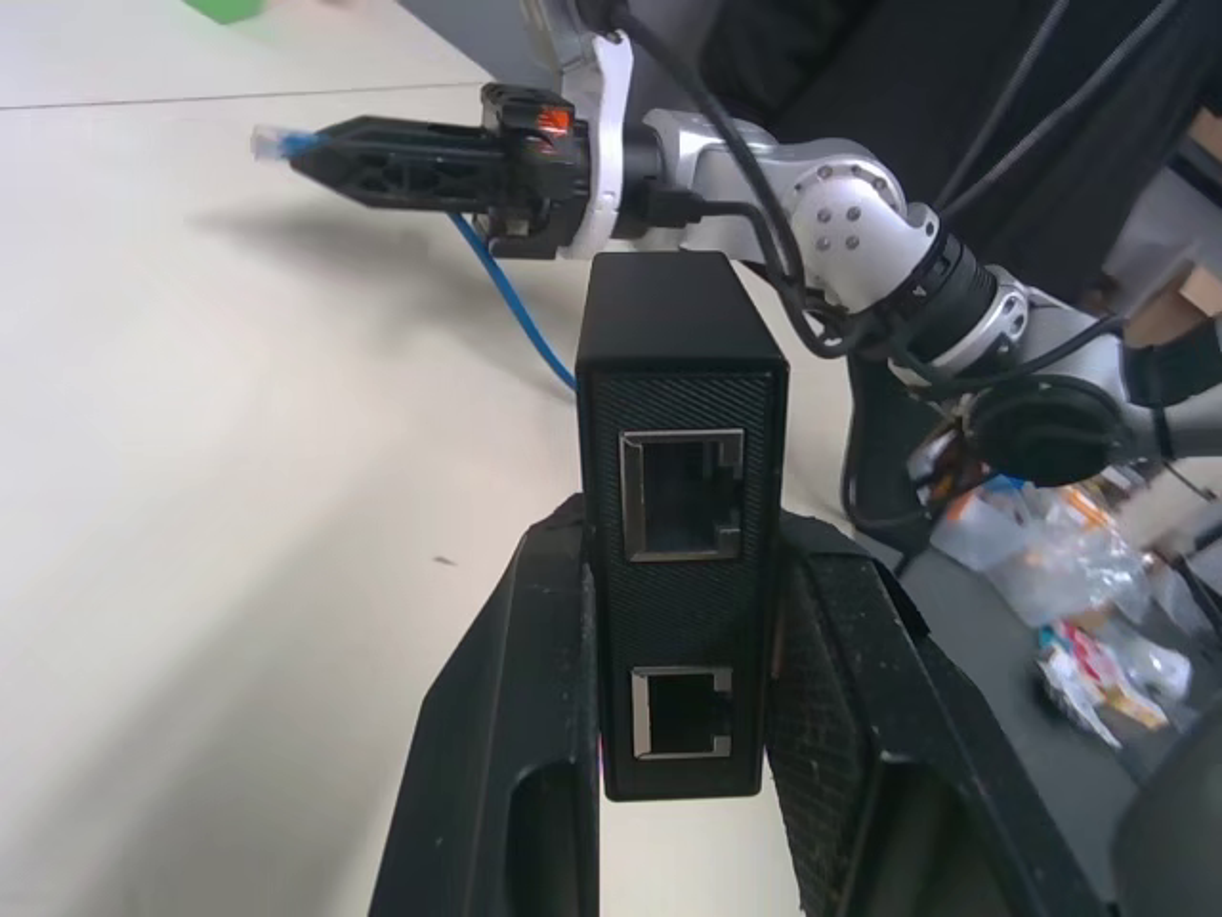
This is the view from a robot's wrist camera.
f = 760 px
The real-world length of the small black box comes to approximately 2.9 inches.
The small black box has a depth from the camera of 3.1 inches.
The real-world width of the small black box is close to 0.8 inches.
